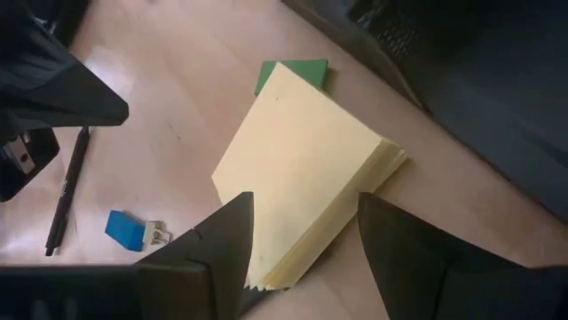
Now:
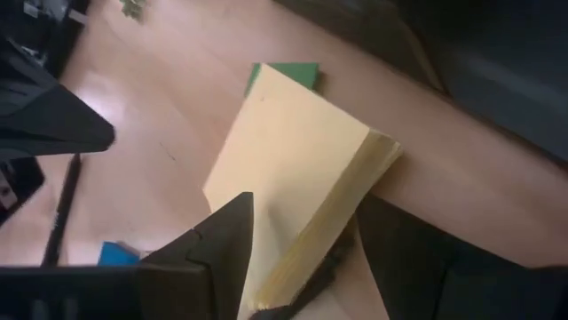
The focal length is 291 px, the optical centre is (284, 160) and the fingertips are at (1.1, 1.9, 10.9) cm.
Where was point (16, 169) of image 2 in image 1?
[32, 138]
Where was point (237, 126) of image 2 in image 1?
[248, 120]
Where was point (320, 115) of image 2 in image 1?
[334, 120]
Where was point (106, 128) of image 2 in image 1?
[121, 105]
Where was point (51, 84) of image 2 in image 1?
[72, 62]
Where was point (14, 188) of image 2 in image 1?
[32, 156]
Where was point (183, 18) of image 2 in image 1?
[194, 2]
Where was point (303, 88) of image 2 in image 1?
[316, 91]
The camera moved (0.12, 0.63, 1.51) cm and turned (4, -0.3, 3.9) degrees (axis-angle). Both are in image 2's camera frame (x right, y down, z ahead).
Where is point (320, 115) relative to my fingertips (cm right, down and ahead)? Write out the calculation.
Match in image 1: (334, 120)
Lens distortion: small
Without the rotation = (334, 120) rotated by (-4, 0.3, -3.9) degrees = (333, 137)
Shift in y = 137 - 115 = 22 px
Pixels from centre = 137 - 160 = -23 px
Depth = (focal length × move down - pixels from centre × move ahead) / shift = (291 × 0.63 - (-23) × 1.51) / 22 = (183.33 - (-34.73)) / 22 = 218.06 / 22 = 9.9 cm
Right of the camera = (x - centre x) × depth / focal length = (320 - 284) × 9.9 / 291 = 1.2 cm
Down from the camera = (y - centre y) × depth / focal length = (115 - 160) × 9.9 / 291 = -1.5 cm
From the fingertips = (right, down, depth) - fingertips = (1.2, -1.5, 9.9) - (1.1, 1.9, 10.9) = (0.1, -3.4, -1.0) cm
Between the fingers? no
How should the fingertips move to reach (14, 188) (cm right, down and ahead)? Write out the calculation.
Match in image 1: (32, 156)
Lens distortion: small
Without the rotation = (32, 156) rotated by (-4, 0.3, -3.9) degrees = (35, 193)
Shift in x = 35 - 14 = 21 px
Pixels from centre = 35 - 284 = -249 px
Depth = (focal length × move right - pixels from centre × move ahead) / shift = (291 × 0.12 - (-249) × 1.51) / 21 = (34.92 - (-375.99)) / 21 = 410.91 / 21 = 19.6 cm
Right of the camera ≈ -18.4 cm
Down from the camera ≈ 1.9 cm
From the fingertips = (right, down, depth) - fingertips = (-18.4, 1.9, 19.6) - (1.1, 1.9, 10.9) = (-19.5, 0.0, 8.7) cm
Between the fingers? no
